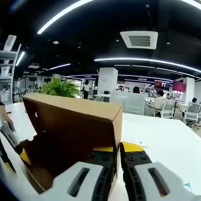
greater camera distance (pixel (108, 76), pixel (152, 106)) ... Pixel (108, 76)
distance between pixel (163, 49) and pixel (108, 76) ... 3.3 m
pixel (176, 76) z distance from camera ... 3.9 m
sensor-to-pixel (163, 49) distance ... 2.1 m
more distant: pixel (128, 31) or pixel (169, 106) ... Pixel (169, 106)
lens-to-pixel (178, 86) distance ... 2.3 m
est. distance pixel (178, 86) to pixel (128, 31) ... 2.6 m
